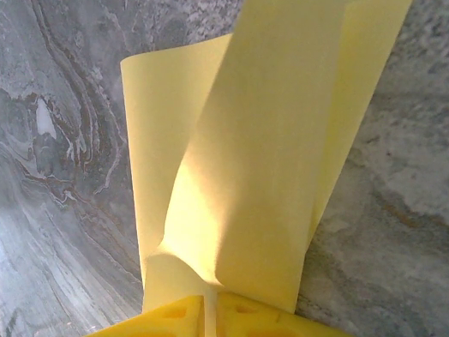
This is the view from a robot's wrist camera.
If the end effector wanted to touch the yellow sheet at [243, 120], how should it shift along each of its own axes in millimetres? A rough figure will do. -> 6 mm to the right, then 53 mm up, then 1 mm forward
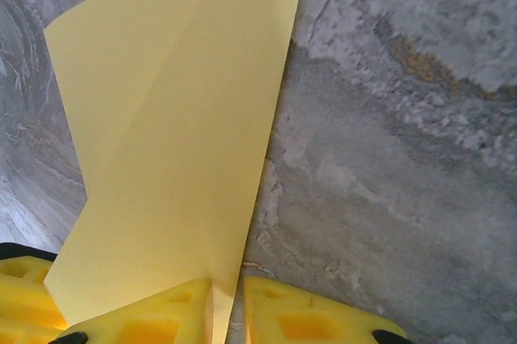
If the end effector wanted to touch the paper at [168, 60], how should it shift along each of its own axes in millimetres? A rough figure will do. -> 16 mm to the left, then 56 mm up, then 23 mm forward
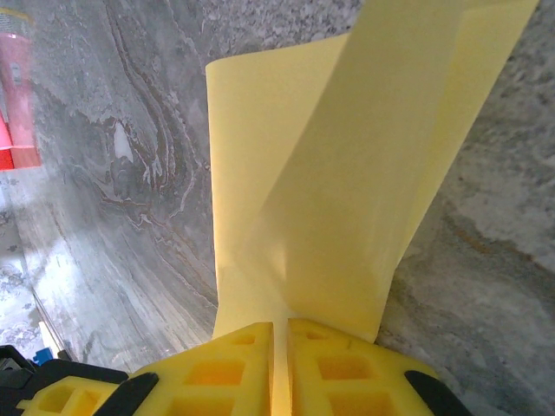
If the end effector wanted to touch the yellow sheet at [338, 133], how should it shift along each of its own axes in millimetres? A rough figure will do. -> 11 mm to the right, then 56 mm up, then 0 mm forward
